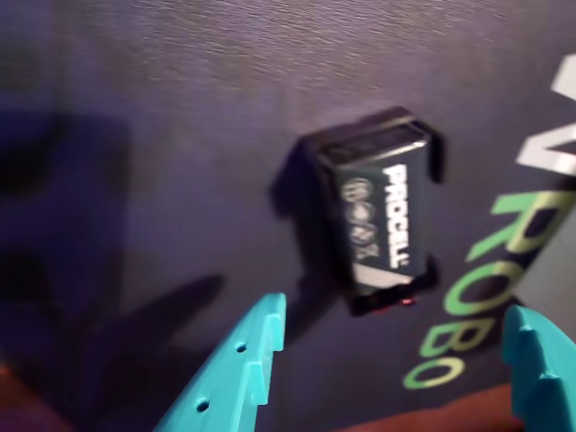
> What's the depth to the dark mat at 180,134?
It's 0.116 metres away.
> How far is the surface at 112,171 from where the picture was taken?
Approximately 0.117 metres.
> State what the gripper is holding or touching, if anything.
Nothing; its jaws are empty.
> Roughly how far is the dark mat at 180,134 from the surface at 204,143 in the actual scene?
roughly 0.009 metres
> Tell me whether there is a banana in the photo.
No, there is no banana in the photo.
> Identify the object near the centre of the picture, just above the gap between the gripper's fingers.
It is a Procell battery sitting in a black holder.
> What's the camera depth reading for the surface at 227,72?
The depth is 0.109 metres.
